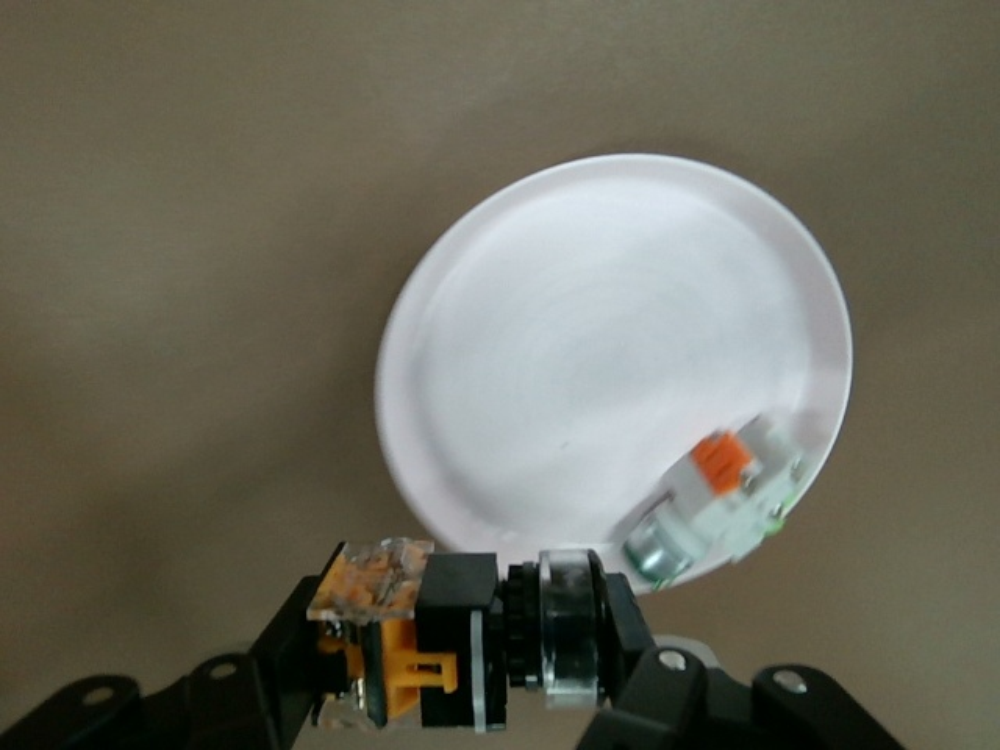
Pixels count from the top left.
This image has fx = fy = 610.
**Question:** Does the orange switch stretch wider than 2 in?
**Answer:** No

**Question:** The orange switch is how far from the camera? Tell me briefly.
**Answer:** Depth: 9.6 in.

